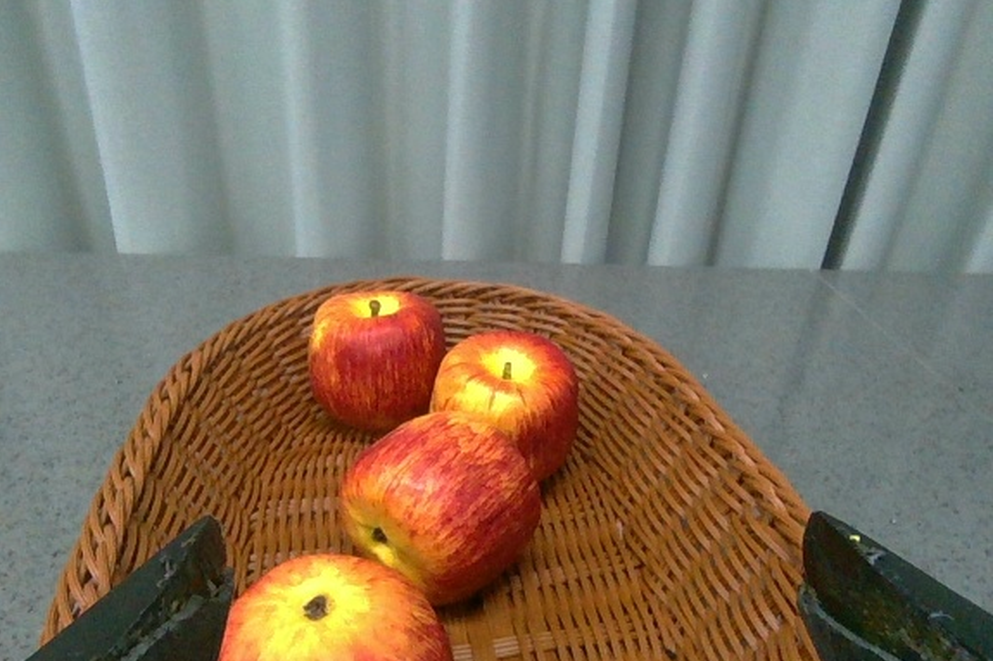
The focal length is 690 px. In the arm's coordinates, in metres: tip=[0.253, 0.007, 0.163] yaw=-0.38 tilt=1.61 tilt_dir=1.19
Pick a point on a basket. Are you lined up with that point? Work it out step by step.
Basket: at (672, 648)
Spot straight below the gripper: below the image
Error right in the image ≈ 0.080 m
Error up in the image ≈ 0.094 m
Image right, in the arm's axes = (cos(yaw), sin(yaw)) = (cos(-0.38), sin(-0.38)) = (0.929, -0.371)
Image up, in the arm's axes = (-sin(yaw), cos(yaw)) = (0.371, 0.929)
Move = error right * image right + error up * image up = 0.080 * (0.929, -0.371) + 0.094 * (0.371, 0.929) = (0.109, 0.058) m
Target = tip + move = (0.253, 0.007) + (0.109, 0.058) = (0.362, 0.065) m
Distance to move = sqrt(0.109^2 + 0.058^2) = 0.123 m
Lined up (within 0.02 m)? 0.123 >= 0.02, so no
